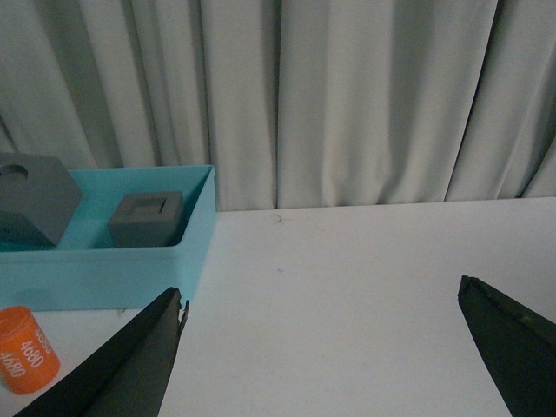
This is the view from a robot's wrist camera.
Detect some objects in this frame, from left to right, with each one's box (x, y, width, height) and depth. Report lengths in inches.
- dark gray block: [0, 153, 83, 93]; 18.1 in
- orange cylinder: [0, 306, 60, 88]; 13.3 in
- dark gray block: [109, 191, 75, 57]; 18.9 in

